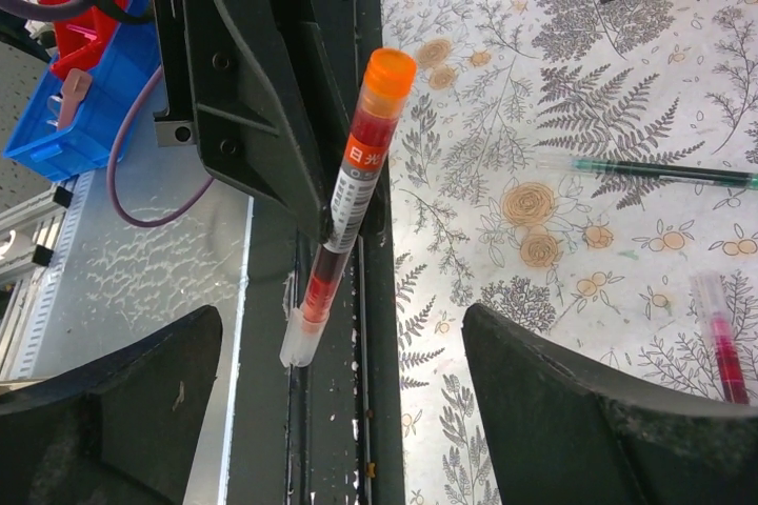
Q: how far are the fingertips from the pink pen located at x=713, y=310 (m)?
About 0.241 m from the pink pen located at x=713, y=310.
